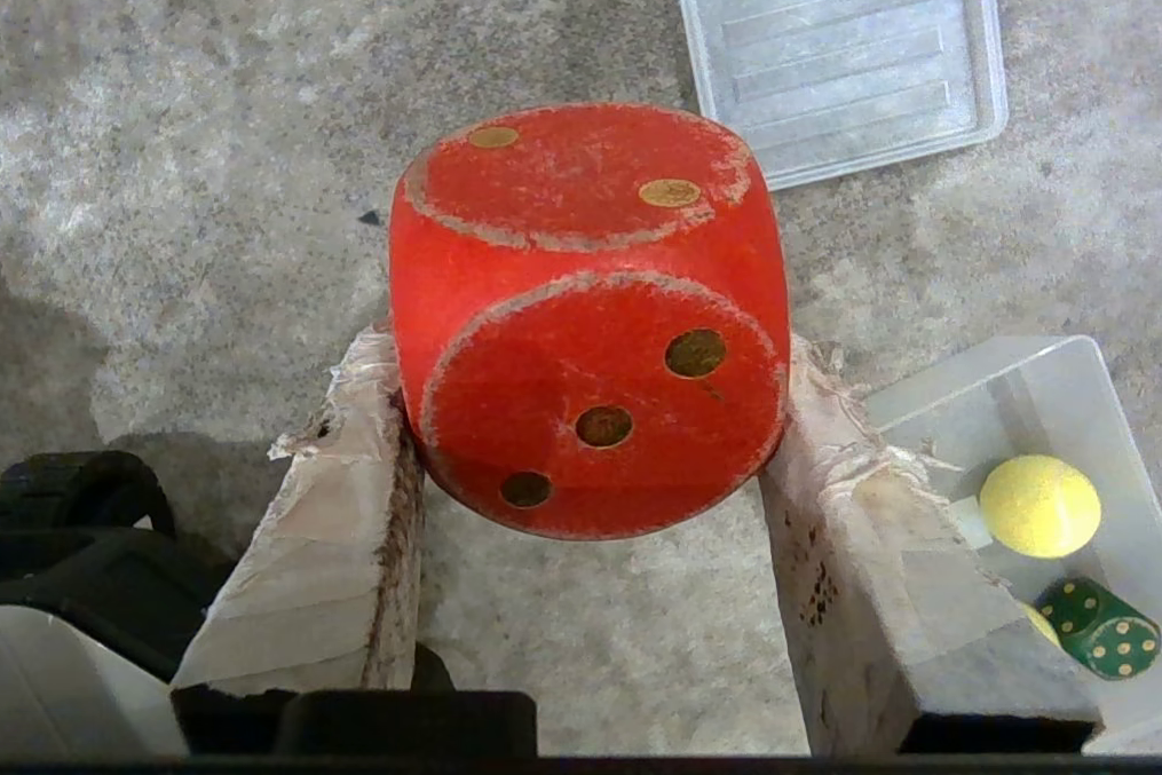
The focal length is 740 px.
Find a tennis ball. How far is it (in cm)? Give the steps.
Location: (1037, 505)
Endpoints: (1015, 552), (1064, 461)
Apparent size = sqrt((1064 - 1015)^2 + (552 - 461)^2) = 103 px
Actual size: about 6.6 cm
Depth = focal length * actual size / apparent size = 740 * 6.6 / 103 = 47.4 cm
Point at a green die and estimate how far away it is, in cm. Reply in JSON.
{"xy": [1100, 626], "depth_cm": 47.2}
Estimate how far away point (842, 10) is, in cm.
45.2
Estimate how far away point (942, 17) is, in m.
0.449
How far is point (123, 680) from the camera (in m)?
0.295
